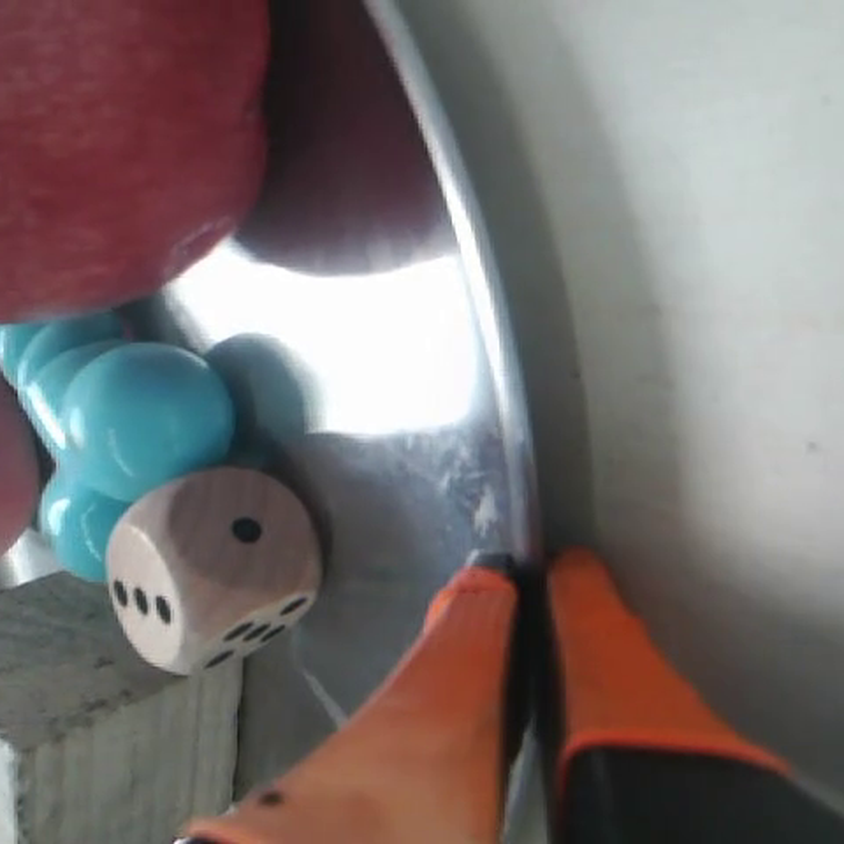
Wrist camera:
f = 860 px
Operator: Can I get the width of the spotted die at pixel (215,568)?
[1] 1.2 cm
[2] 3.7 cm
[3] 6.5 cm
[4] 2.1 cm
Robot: 2
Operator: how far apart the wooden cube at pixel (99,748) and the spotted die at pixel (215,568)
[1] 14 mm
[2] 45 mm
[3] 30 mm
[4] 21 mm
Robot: 2
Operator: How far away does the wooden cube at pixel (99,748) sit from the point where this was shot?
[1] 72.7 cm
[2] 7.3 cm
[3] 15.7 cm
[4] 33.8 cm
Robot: 3
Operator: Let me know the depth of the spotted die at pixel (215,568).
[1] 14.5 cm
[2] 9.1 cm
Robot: 1
